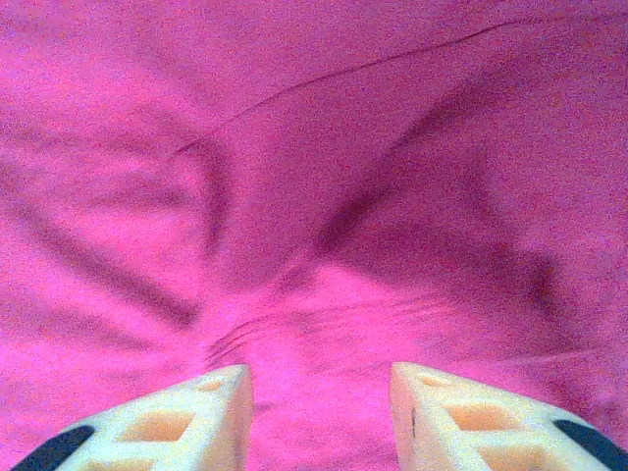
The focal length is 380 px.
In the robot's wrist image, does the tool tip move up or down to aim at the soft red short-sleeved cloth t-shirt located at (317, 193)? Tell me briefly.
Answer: Up, in the image.
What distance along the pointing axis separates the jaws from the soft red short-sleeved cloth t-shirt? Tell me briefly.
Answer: Approximately 0.081 meters.
